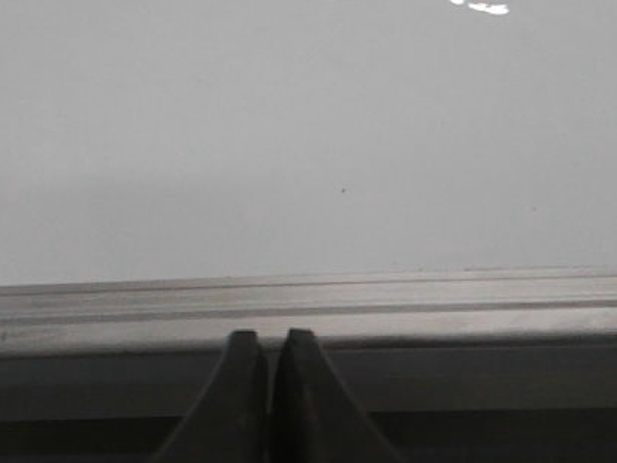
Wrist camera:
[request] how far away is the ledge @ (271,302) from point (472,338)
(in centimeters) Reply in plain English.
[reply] The distance from point (472,338) to the ledge @ (271,302) is 5.5 centimetres.
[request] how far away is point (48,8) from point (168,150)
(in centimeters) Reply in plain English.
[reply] The distance from point (168,150) to point (48,8) is 5.6 centimetres.
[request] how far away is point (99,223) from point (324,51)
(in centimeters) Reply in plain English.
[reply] The distance from point (324,51) to point (99,223) is 8.2 centimetres.
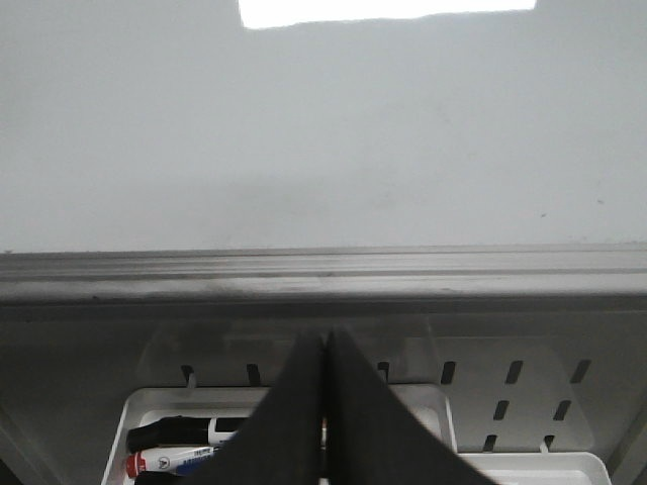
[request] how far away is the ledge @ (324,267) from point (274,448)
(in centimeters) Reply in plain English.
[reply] The distance from point (274,448) to the ledge @ (324,267) is 12.4 centimetres.
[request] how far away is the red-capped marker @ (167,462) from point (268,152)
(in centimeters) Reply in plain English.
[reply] The distance from point (268,152) to the red-capped marker @ (167,462) is 20.0 centimetres.
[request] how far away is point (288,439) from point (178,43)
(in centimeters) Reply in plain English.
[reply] The distance from point (178,43) to point (288,439) is 18.1 centimetres.
